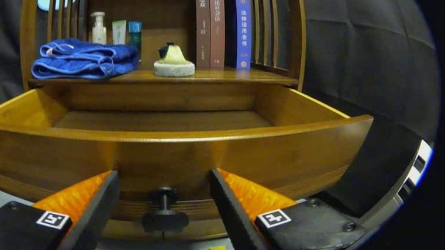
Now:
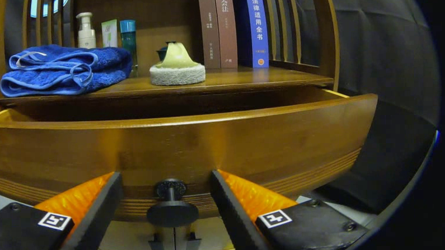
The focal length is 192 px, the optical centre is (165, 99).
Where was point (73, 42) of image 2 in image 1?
[85, 36]
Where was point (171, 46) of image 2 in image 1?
[170, 48]
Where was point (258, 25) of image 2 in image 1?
[244, 33]
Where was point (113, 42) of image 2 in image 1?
[122, 40]
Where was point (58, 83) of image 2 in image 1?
[86, 69]
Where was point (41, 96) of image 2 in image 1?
[70, 78]
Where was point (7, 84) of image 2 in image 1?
[37, 68]
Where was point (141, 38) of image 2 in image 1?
[145, 37]
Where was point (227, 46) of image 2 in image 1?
[216, 49]
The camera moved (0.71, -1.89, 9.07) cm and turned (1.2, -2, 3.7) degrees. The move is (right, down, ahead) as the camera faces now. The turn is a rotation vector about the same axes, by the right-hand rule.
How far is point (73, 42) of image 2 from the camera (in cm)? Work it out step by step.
Match in image 1: (85, 36)
Lens distortion: too large to triangulate
Depth ≈ 48.4 cm
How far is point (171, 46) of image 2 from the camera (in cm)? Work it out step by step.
Match in image 1: (170, 48)
Lens distortion: too large to triangulate
Depth ≈ 24.4 cm
